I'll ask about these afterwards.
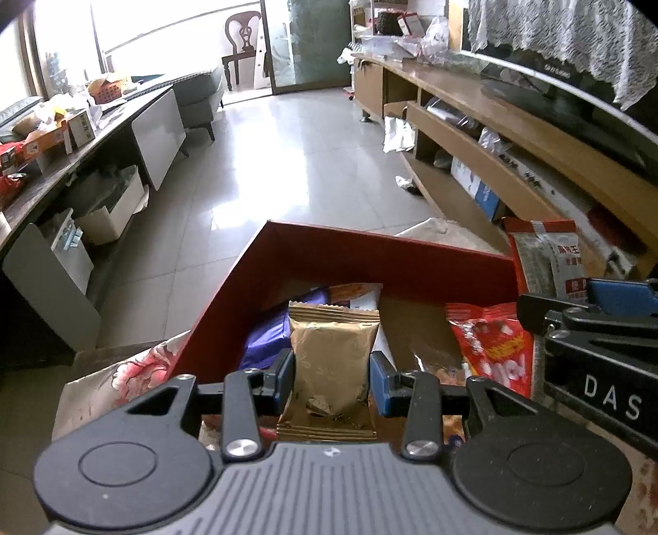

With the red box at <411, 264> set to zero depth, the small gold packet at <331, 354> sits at -11.9 cm.
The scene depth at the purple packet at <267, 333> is 21.2 cm.
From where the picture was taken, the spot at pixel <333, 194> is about 94.8 cm away.
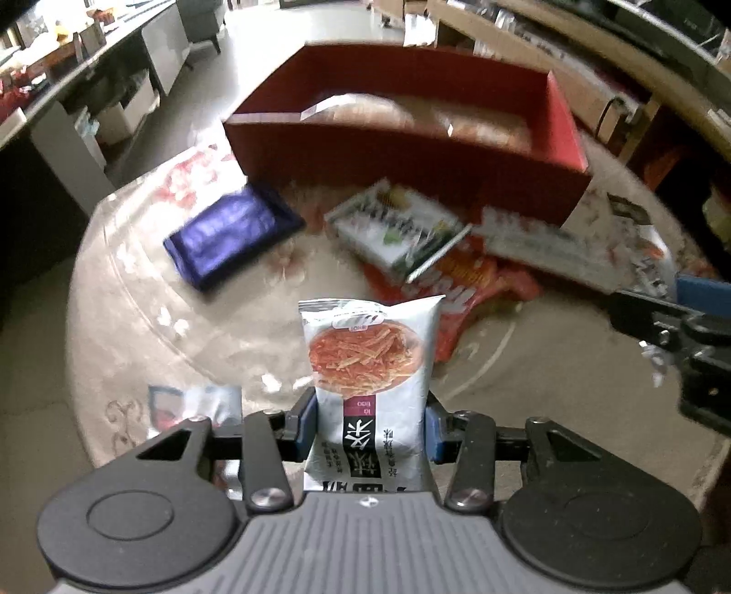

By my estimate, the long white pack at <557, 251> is 21.4 cm from the camera.
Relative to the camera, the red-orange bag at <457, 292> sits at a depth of 20.4 cm.
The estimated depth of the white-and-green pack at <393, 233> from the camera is 20.3 cm.
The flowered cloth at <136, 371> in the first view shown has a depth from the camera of 25.0 cm.
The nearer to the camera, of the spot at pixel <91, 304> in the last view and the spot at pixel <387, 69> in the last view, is the spot at pixel <91, 304> in the last view.
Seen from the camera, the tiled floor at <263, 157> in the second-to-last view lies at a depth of 120.0 cm.
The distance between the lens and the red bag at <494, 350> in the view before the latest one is 17.5 cm.
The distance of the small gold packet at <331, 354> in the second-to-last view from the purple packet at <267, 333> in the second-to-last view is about 8.4 cm.
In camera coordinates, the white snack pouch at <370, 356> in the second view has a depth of 13.4 cm.
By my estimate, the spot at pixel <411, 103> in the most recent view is 31.8 cm from the camera.
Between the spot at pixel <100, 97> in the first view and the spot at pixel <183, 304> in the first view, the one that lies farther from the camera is the spot at pixel <100, 97> in the first view.
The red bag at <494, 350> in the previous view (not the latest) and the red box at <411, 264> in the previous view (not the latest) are 11.0 cm apart.
